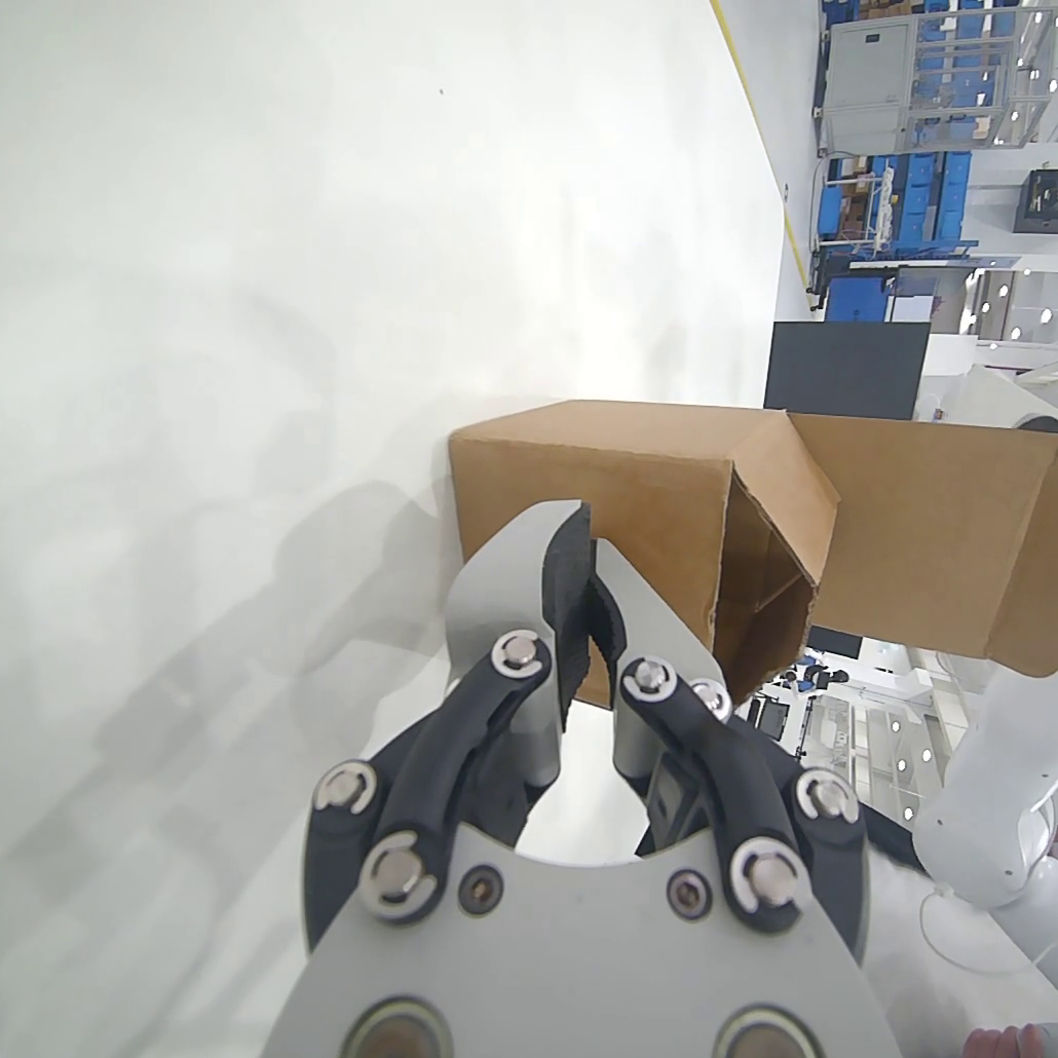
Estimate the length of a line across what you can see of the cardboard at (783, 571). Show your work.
True span: about 8.6 cm
Edge pixels: (776, 673), (796, 414)
Span in pixels = sqrt((796 - 776)^2 + (673 - 414)^2) = 260 px
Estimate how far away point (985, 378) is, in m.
1.007
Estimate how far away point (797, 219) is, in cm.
462.2
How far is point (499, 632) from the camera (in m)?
0.089
